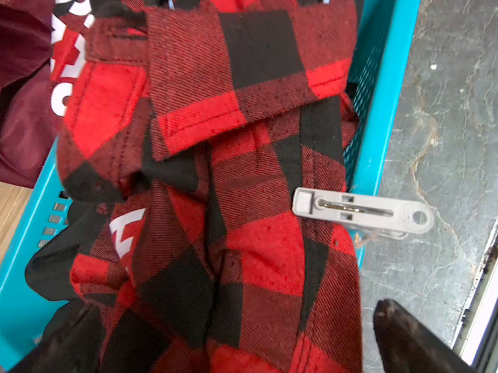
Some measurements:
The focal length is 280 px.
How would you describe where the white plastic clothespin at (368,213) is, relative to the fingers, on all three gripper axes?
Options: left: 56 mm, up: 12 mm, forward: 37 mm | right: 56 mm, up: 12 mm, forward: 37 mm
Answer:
right: 56 mm, up: 12 mm, forward: 37 mm
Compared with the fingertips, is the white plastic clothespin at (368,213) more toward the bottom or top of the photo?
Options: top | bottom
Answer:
top
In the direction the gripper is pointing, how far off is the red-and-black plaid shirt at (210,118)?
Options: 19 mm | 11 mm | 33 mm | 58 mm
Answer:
58 mm
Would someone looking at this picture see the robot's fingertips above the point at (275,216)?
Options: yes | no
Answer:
no
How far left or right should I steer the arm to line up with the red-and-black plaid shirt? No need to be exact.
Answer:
left: 13 mm
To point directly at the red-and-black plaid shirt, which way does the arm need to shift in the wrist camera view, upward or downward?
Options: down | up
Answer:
up
